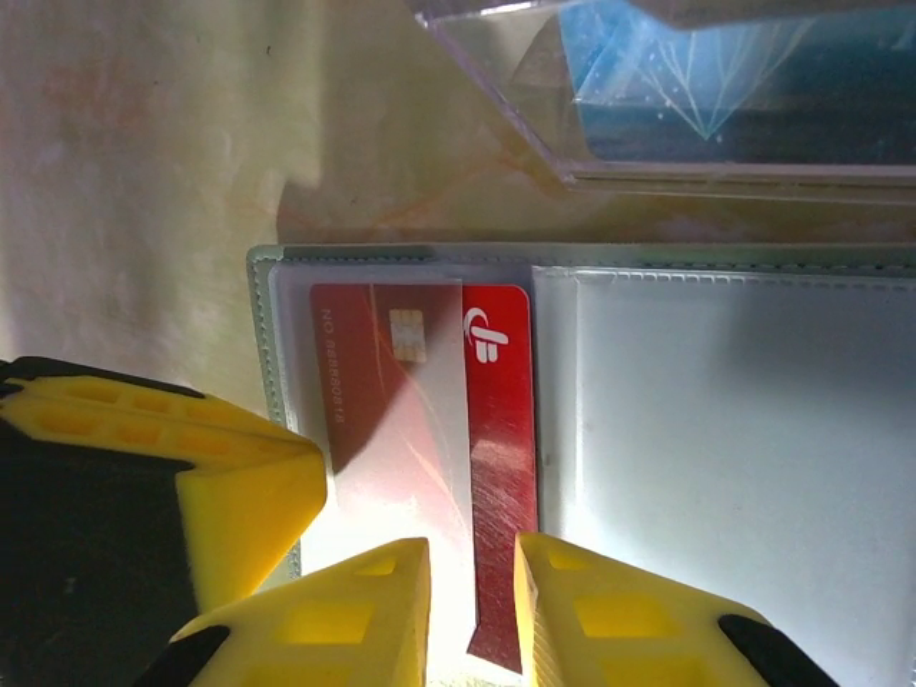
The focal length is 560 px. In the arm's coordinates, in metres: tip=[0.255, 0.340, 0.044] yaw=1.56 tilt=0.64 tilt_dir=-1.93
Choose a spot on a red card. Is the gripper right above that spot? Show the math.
Red card: at (494, 430)
Going straight down, the gripper lands at: (533, 508)
Gap right in the image: about -0.008 m
Gap up in the image: about 0.015 m
Image right, in the arm's axes = (cos(yaw), sin(yaw)) = (cos(1.56), sin(1.56)) = (0.011, 1.000)
Image up, in the arm's axes = (-sin(yaw), cos(yaw)) = (-1.000, 0.011)
Move = gap right * image right + gap up * image up = -0.008 * (0.011, 1.000) + 0.015 * (-1.000, 0.011) = (-0.015, -0.008) m
New position = tip + move = (0.255, 0.340) + (-0.015, -0.008) = (0.240, 0.332) m
Distance to move = sqrt((-0.015)^2 + (-0.008)^2) = 0.017 m
Lined up (within 0.02 m)? 0.017 < 0.02, so yes
